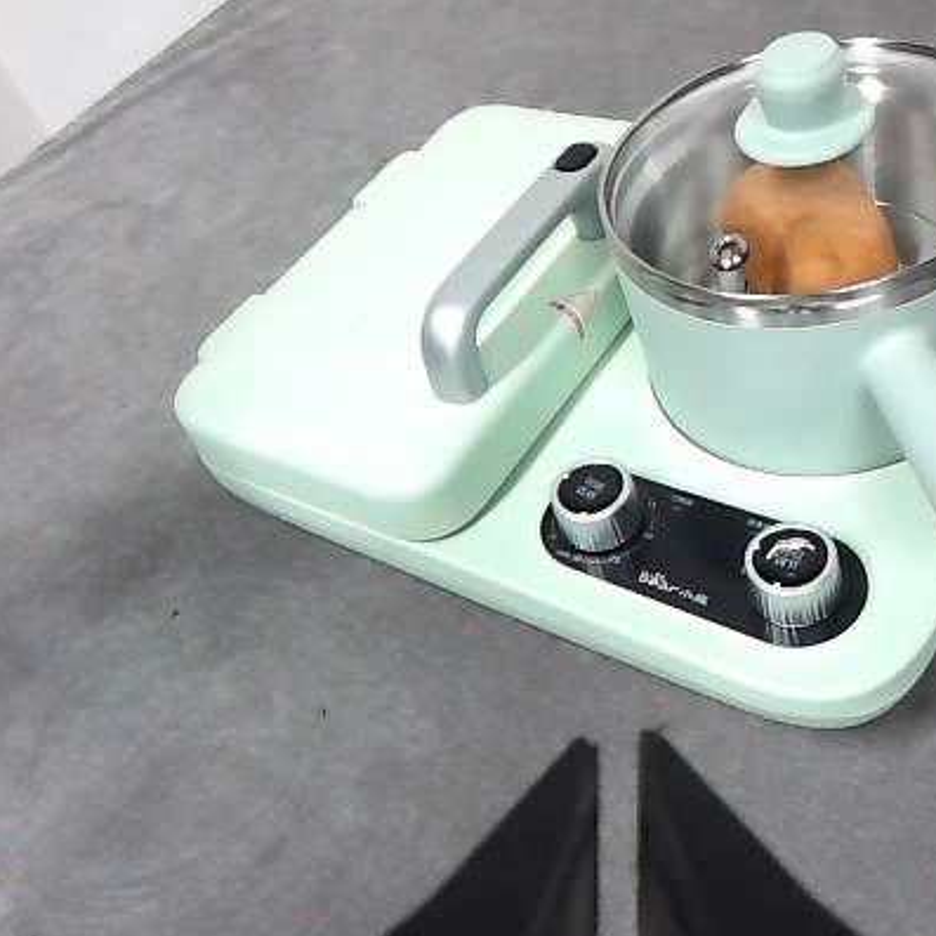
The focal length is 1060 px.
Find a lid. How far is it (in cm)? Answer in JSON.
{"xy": [819, 154], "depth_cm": 37.8}
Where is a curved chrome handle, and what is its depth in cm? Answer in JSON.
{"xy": [501, 272], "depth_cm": 42.6}
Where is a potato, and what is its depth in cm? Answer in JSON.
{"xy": [800, 227], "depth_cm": 38.5}
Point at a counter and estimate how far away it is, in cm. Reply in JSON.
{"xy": [121, 661], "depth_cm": 51.0}
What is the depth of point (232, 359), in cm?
49.3
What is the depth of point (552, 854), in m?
0.09
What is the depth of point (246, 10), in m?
0.96
